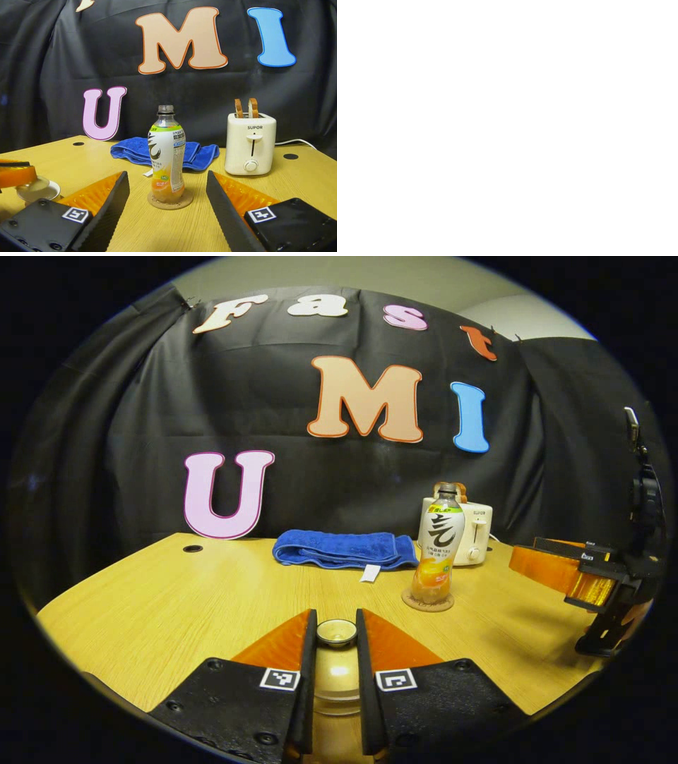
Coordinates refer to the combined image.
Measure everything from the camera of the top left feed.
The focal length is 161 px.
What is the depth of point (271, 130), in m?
0.338
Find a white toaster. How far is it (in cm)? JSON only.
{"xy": [251, 144], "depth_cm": 35.4}
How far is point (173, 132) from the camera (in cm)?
27.6
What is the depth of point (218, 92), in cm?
66.0
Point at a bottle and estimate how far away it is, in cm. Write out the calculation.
Position in the image: (167, 157)
Edges: (149, 156), (184, 155)
Apparent size = √((184 − 149)² + (156 − 155)²) = 35 px
True size ≈ 6.3 cm
Distance from the camera = focal length × true size / apparent size = 161 × 6.3 / 35 = 29.0 cm
